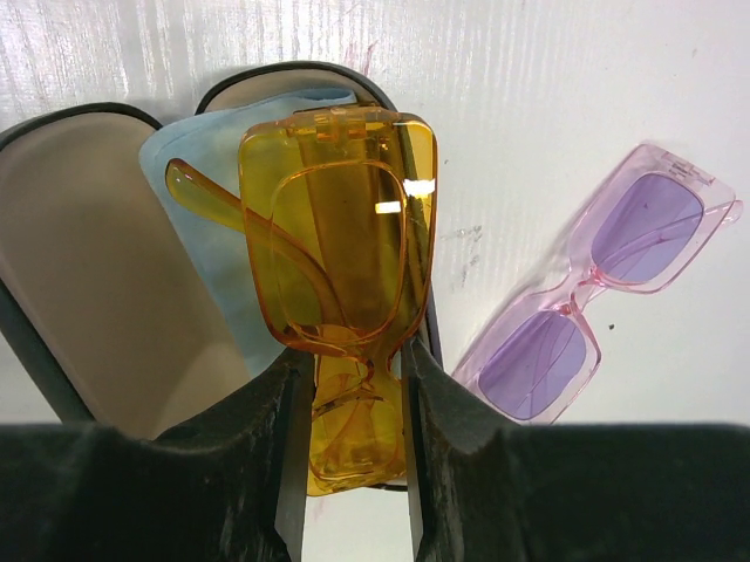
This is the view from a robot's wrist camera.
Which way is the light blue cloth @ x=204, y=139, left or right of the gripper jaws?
Relative to the gripper, the light blue cloth @ x=204, y=139 is on the left.
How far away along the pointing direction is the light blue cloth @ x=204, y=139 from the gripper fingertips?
Ignoring sideways offset, the light blue cloth @ x=204, y=139 is ahead of the fingertips along the gripper's pointing direction by 0.7 in.
